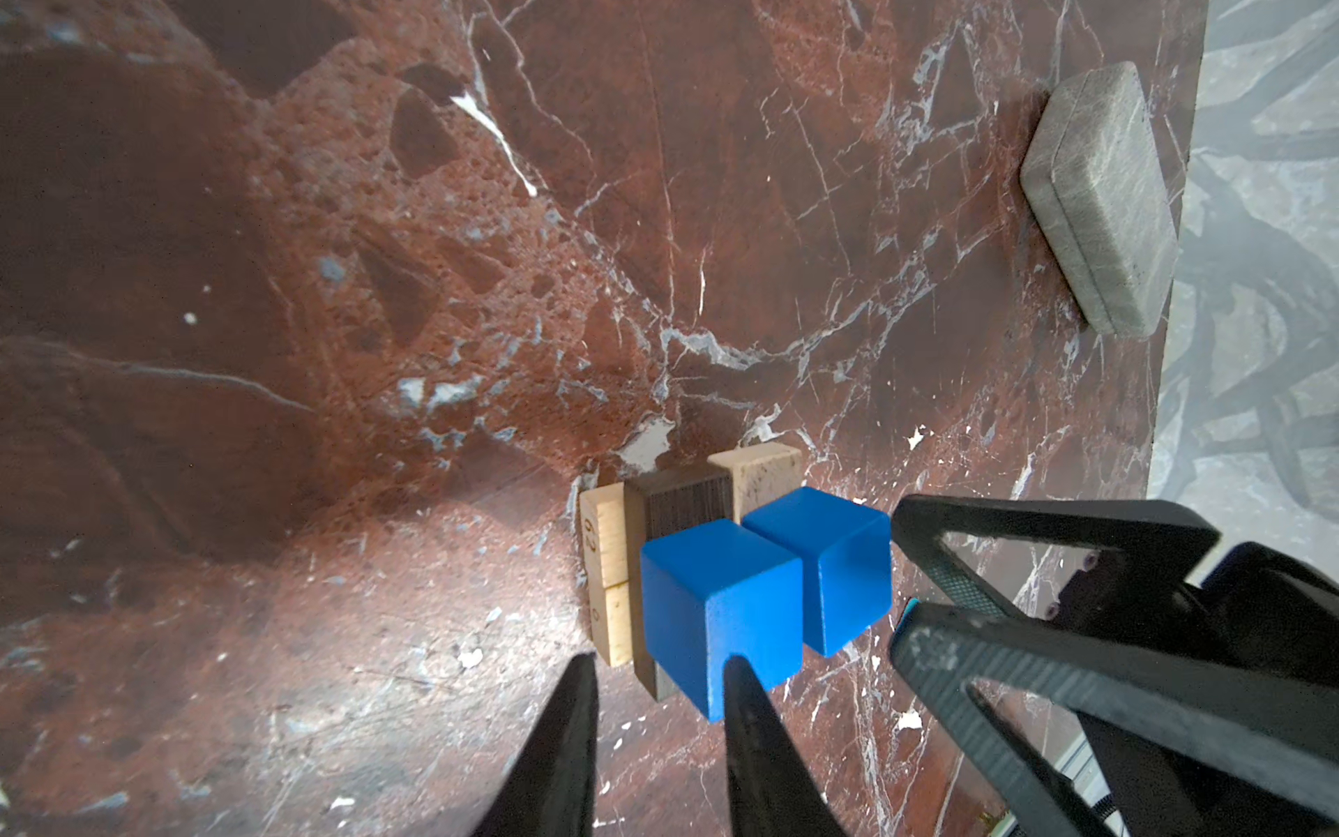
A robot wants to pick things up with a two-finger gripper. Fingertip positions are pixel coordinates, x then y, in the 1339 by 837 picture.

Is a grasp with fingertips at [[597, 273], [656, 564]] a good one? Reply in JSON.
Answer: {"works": false, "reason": "finger_hits_object"}

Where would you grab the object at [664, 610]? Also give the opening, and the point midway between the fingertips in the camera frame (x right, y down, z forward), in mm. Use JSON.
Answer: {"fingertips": [[709, 441], [739, 674]], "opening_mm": 74, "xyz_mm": [17, 42, 141]}

